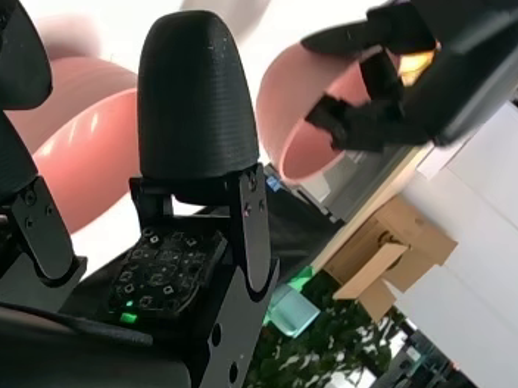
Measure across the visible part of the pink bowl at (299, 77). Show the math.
True span ≈ 8.0 cm
Opposite edges: (276, 167), (332, 57)
Apparent span = √((332 - 276)² + (167 - 57)²) = 123 px
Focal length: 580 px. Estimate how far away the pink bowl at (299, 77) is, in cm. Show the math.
Distance = focal length × true span / apparent span = 580 × 8.0 / 123 = 37.7 cm
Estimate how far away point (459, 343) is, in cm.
232.4
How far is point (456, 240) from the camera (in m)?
2.21
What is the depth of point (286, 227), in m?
1.21
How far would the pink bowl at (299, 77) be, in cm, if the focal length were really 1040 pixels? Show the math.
Distance = focal length × true span / apparent span = 1040 × 8.0 / 123 = 67.6 cm
